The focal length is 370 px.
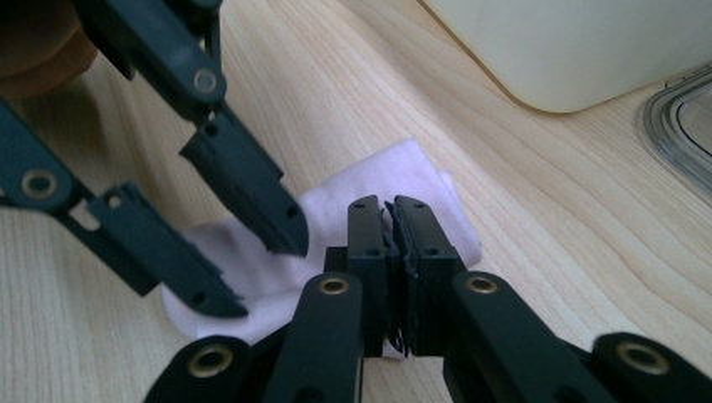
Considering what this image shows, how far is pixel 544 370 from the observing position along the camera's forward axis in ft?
0.149

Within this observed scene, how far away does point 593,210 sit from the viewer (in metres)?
0.145

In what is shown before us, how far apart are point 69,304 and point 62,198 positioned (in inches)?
2.65

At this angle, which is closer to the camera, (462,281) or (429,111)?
(462,281)

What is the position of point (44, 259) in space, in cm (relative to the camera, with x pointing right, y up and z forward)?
(-10.8, -2.0, 12.5)

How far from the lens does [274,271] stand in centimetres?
11.7

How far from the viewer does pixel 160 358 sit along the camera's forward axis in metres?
0.111

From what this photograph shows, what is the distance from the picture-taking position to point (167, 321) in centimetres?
11.6

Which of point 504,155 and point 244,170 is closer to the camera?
point 244,170

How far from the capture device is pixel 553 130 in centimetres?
16.6

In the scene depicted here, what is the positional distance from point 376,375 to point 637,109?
175 millimetres

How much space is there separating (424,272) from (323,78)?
139 mm

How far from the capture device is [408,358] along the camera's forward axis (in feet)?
0.371

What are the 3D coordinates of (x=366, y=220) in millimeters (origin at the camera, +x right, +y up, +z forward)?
(3, -4, 78)

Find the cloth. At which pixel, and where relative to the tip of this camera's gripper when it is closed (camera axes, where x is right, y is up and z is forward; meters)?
(378, 180), offset (-0.002, 0.014, -0.009)

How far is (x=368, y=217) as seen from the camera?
0.262 feet

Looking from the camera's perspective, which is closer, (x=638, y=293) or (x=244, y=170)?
(x=244, y=170)

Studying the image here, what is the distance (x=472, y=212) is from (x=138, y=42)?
0.119 metres
